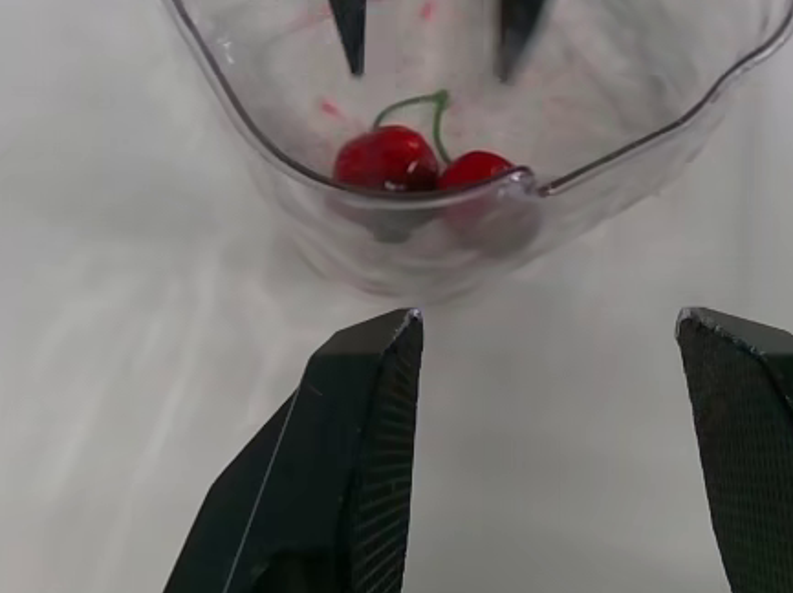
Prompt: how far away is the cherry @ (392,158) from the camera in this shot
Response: 210 millimeters

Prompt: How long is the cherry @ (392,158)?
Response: 29 millimeters

